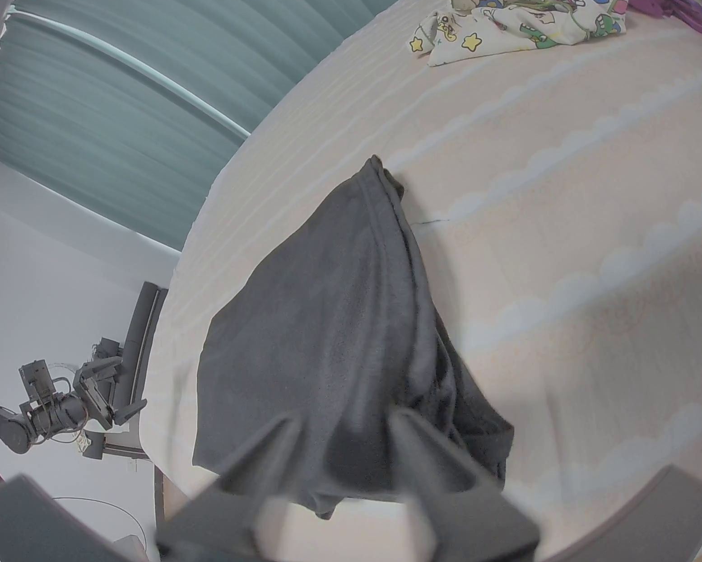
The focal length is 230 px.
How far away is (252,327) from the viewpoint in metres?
0.222

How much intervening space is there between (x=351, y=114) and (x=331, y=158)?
96mm

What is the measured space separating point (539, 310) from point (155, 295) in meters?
2.625

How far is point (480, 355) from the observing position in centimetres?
10.0

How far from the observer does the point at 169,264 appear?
2015 mm

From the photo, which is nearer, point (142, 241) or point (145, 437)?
point (145, 437)

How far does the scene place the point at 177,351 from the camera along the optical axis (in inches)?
17.19

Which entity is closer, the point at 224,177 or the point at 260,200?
the point at 260,200

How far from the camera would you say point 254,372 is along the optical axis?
0.189 m

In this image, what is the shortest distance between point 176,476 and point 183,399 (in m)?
0.141

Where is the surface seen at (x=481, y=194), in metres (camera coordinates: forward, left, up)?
(0.130, -0.081, 0.053)

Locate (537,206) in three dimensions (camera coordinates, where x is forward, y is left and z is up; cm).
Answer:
(10.6, -10.2, 4.1)

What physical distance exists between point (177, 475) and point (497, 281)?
1.679 ft

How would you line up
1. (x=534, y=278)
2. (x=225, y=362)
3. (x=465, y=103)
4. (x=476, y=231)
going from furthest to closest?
(x=225, y=362) → (x=465, y=103) → (x=476, y=231) → (x=534, y=278)

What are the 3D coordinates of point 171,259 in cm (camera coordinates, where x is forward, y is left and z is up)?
(204.0, 186.1, 24.5)

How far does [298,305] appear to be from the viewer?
186 mm

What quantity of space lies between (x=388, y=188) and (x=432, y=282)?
2.78 inches

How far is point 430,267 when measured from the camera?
13.6cm

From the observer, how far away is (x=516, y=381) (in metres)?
0.085

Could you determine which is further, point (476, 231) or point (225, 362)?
point (225, 362)

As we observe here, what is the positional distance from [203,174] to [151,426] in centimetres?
175.1

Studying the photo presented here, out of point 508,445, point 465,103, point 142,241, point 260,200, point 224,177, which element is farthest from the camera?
point 142,241

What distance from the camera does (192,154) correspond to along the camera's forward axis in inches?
54.18
